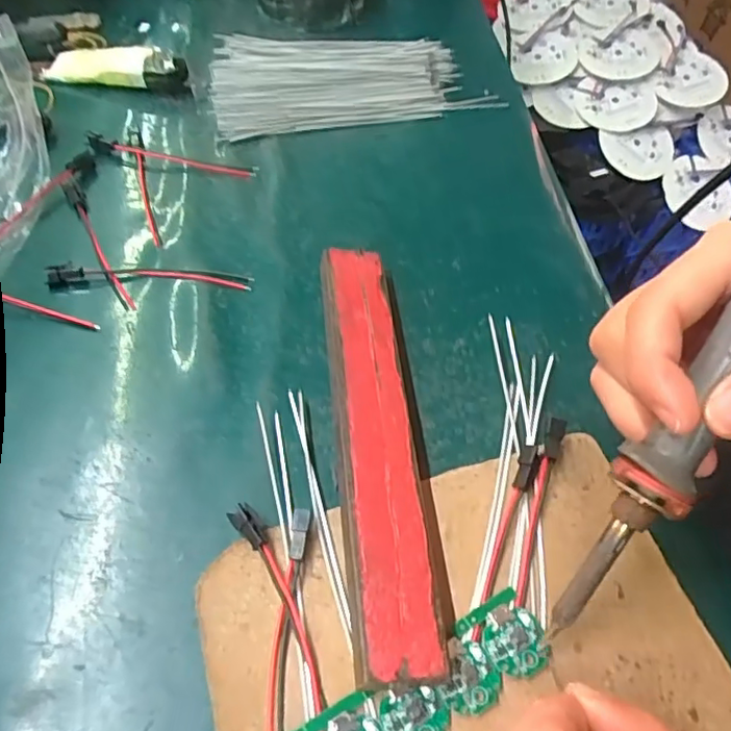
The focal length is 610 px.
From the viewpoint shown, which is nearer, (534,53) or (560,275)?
(560,275)

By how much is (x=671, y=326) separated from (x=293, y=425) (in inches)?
6.03

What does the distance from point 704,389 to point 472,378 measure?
0.361 ft

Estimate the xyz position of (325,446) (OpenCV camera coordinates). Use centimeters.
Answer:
(-1.7, 3.5, 26.4)

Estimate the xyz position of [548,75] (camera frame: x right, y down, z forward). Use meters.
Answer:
(0.278, -0.442, 0.928)

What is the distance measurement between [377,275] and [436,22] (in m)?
0.303

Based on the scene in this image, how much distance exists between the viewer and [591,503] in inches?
9.81

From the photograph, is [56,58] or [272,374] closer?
[272,374]

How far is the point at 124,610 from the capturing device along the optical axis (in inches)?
8.76

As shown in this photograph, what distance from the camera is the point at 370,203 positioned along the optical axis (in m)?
0.350

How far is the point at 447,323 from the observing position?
0.305 metres

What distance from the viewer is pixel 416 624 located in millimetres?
202

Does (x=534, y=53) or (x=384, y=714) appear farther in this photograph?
(x=534, y=53)

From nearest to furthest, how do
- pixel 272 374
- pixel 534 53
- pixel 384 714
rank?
pixel 384 714 < pixel 272 374 < pixel 534 53

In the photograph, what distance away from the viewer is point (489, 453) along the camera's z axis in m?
0.264

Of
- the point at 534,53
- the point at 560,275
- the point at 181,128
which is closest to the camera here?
the point at 560,275

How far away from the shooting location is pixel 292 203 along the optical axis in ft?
1.136

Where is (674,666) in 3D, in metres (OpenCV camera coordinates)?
(0.109, 0.107, 0.215)

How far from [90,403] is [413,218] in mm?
193

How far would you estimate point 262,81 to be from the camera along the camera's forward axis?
402 millimetres

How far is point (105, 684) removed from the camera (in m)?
0.209

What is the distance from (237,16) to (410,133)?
189 millimetres

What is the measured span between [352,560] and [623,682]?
0.103 metres
